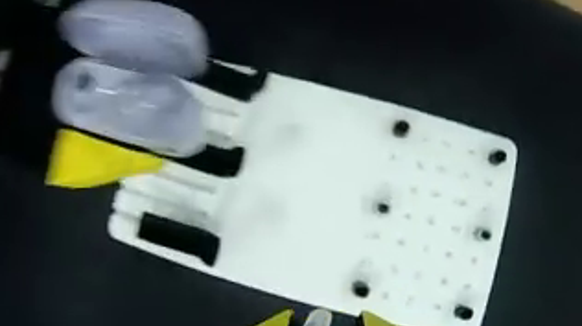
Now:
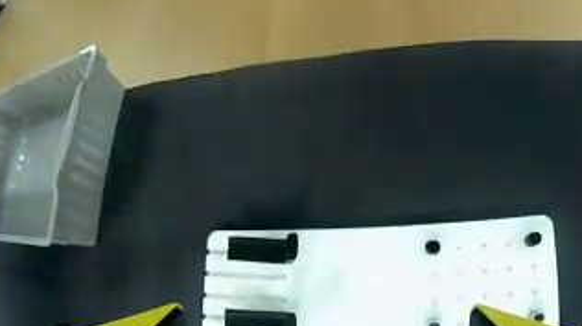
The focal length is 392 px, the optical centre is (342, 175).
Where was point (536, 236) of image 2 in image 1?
[501, 155]
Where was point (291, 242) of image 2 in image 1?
[257, 79]
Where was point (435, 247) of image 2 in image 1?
[404, 130]
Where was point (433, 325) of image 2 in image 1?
[382, 206]
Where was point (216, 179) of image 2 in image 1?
[193, 4]
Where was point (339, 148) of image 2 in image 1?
[332, 10]
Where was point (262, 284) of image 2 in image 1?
[209, 116]
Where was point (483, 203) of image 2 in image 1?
[457, 108]
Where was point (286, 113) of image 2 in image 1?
out of view
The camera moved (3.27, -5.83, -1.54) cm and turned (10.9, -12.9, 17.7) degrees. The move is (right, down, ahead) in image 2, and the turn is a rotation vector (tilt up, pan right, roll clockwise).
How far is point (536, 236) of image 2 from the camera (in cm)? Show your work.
Same point in image 1: (501, 155)
Lens distortion: too large to triangulate
Depth ≈ 27.1 cm
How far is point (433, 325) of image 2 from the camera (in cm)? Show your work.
Same point in image 1: (382, 206)
Lens distortion: too large to triangulate
Depth ≈ 27.4 cm
